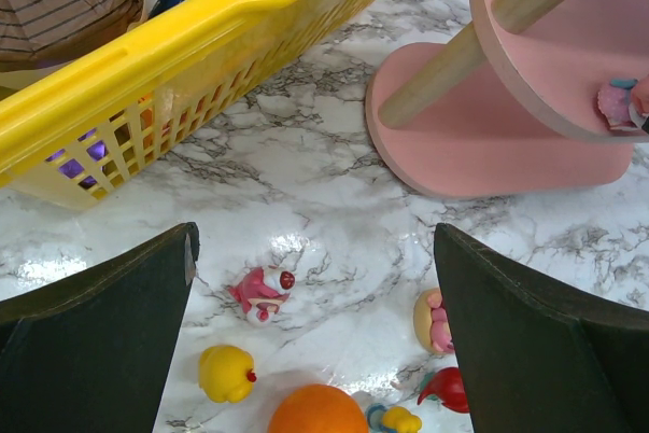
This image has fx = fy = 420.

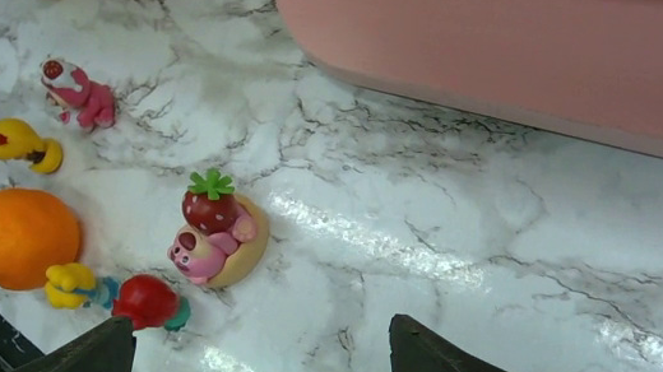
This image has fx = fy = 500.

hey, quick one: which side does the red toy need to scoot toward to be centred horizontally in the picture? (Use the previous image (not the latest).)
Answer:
Left.
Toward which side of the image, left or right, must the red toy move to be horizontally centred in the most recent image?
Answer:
Right.
